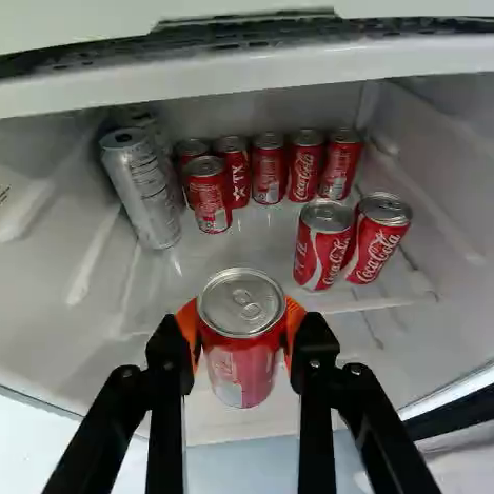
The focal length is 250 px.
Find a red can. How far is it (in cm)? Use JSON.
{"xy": [383, 215], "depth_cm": 25.0}
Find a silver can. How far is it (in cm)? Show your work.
Location: (138, 175)
Opposite edges: (117, 130), (171, 244)
Size in pixels = sqrt((171 - 117)^2 + (244 - 130)^2) = 126 px
Physical size: about 15.8 cm
Distance from the camera = focal length * physical size / size in pixels = 250 * 15.8 / 126 = 31.3 cm
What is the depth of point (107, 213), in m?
0.314
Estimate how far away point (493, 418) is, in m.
0.253
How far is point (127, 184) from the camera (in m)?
0.297
